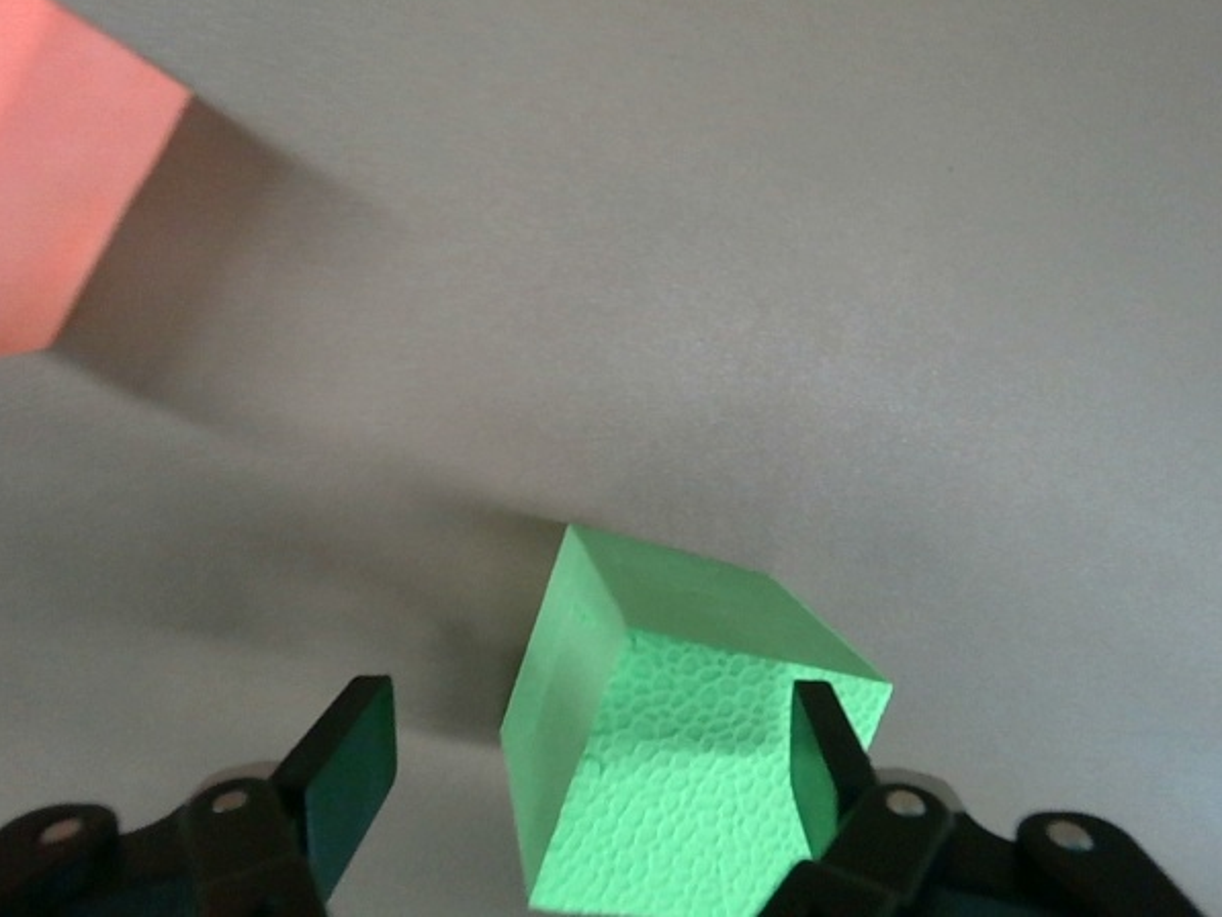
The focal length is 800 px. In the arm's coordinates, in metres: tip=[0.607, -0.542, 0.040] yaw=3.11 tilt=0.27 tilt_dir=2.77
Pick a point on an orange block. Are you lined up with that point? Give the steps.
Orange block: pixel (76, 113)
Spot straight below the gripper: (591, 734)
Gap right in the picture ≈ -0.080 m
Gap up in the picture ≈ 0.121 m
Picture right, in the arm's axes = (cos(yaw), sin(yaw)) = (cos(3.11), sin(3.11)) = (-1.000, 0.032)
Picture up, in the arm's axes = (-sin(yaw), cos(yaw)) = (-0.032, -1.000)
Move = gap right * picture right + gap up * picture up = -0.080 * (-1.000, 0.032) + 0.121 * (-0.032, -1.000) = (0.076, -0.124) m
New position = tip + move = (0.607, -0.542) + (0.076, -0.124) = (0.683, -0.666) m
Distance to move = sqrt(0.076^2 + (-0.124)^2) = 0.145 m
Lined up (within 0.02 m)? 0.145 >= 0.02, so no
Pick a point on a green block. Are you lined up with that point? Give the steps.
Green block: pixel (645, 727)
Spot straight below the gripper: (591, 734)
Gap right in the picture ≈ 0.007 m
Gap up in the picture ≈ 0.012 m
Picture right, in the arm's axes = (cos(yaw), sin(yaw)) = (cos(3.11), sin(3.11)) = (-1.000, 0.032)
Picture up, in the arm's axes = (-sin(yaw), cos(yaw)) = (-0.032, -1.000)
Move = gap right * picture right + gap up * picture up = 0.007 * (-1.000, 0.032) + 0.012 * (-0.032, -1.000) = (-0.007, -0.012) m
New position = tip + move = (0.607, -0.542) + (-0.007, -0.012) = (0.600, -0.554) m
Distance to move = sqrt((-0.007)^2 + (-0.012)^2) = 0.014 m
Lined up (within 0.02 m)? 0.014 < 0.02, so yes
